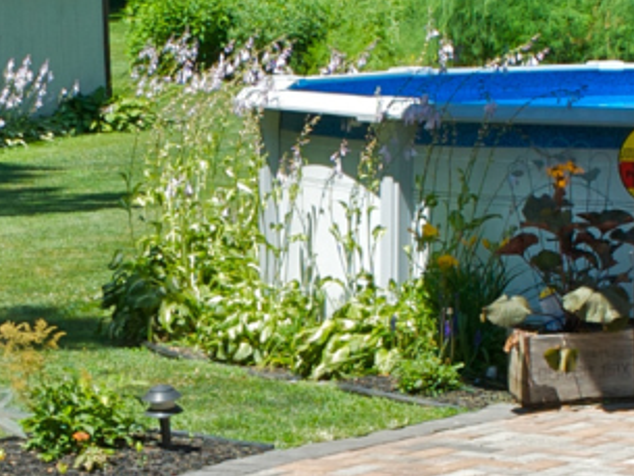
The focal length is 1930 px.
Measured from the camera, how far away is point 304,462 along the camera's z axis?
6370 millimetres

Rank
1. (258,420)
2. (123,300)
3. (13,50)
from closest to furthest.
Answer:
(258,420), (123,300), (13,50)

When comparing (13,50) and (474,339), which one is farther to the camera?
(13,50)

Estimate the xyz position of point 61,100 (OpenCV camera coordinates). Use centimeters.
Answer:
(-275, -147, 2053)

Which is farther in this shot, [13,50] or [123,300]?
[13,50]

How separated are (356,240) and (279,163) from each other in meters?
0.81

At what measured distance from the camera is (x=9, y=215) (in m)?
14.0

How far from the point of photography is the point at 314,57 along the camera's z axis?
22634 mm

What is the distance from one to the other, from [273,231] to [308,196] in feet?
1.35

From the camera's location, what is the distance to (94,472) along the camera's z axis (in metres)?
6.25

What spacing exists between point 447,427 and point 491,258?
139 cm

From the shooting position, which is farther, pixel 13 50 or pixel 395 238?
pixel 13 50

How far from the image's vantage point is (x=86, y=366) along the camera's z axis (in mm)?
8363

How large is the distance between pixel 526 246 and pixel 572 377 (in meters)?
0.69

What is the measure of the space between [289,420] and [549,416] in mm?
941

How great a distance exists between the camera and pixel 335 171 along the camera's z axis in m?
8.40

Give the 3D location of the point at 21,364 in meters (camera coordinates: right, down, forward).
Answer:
(-1.00, 0.43, 6.48)

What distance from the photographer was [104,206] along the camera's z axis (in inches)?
563

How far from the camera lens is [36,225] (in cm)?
1339

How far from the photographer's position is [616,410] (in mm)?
7203

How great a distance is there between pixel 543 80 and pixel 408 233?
4674 millimetres

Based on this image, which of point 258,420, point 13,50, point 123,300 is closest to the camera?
point 258,420

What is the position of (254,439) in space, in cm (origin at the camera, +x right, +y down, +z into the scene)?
(-22, 71, 680)
